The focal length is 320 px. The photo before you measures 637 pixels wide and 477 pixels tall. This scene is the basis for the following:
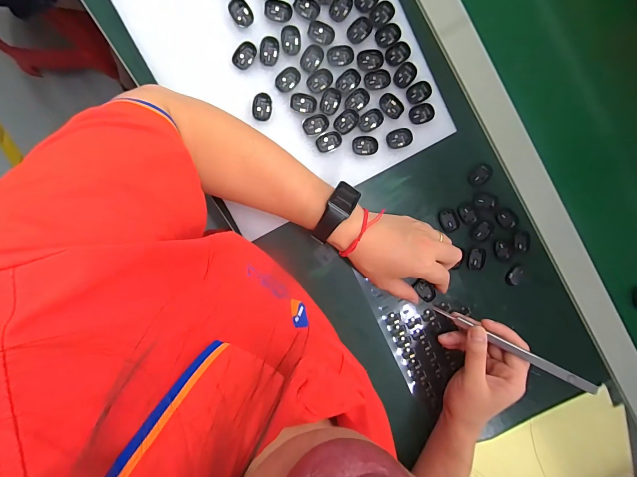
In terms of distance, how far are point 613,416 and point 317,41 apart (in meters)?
0.58

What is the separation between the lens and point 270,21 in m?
0.32

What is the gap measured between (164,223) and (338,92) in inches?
9.03

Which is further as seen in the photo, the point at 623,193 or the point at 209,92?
the point at 623,193

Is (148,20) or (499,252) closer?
(148,20)

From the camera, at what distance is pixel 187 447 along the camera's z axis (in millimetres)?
127

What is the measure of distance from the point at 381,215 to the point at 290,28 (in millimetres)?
211

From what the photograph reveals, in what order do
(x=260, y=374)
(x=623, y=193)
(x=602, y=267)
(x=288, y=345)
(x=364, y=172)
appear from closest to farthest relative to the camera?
(x=260, y=374), (x=288, y=345), (x=364, y=172), (x=623, y=193), (x=602, y=267)

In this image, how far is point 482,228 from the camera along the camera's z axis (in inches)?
14.52

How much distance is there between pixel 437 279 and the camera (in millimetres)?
324

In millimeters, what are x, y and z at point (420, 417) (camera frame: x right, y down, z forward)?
(122, 216, 383)

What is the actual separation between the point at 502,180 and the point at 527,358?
19.3cm

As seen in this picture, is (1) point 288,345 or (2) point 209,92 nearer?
(1) point 288,345

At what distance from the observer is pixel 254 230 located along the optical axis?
34.1 cm

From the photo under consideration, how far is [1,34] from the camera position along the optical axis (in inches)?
37.02

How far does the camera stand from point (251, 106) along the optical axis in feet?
1.07

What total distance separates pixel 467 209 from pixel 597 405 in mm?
314

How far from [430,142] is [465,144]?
0.132ft

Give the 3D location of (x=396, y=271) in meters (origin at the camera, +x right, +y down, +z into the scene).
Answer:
(0.076, 0.032, 0.307)

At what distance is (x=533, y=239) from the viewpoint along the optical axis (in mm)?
378

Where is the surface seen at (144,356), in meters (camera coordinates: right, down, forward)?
(-0.073, 0.050, 0.134)

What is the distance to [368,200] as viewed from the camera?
0.35 meters

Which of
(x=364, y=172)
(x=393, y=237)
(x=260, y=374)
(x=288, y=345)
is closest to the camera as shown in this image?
(x=260, y=374)
